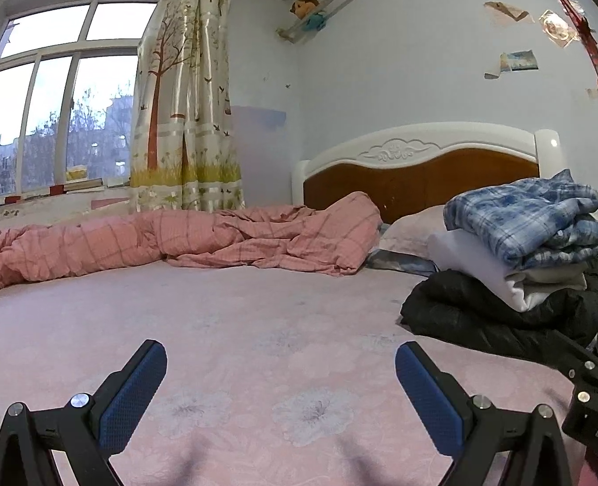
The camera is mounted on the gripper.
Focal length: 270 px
distance camera the folded white garment
I need it in cm. Digits only.
25.0
Is there a wooden headboard in view? Yes or no?
yes
Estimate the distance from the camera to the point at (x=340, y=322). I need it in cm. Digits only.
40.7
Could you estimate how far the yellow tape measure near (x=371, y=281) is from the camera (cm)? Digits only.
not in view
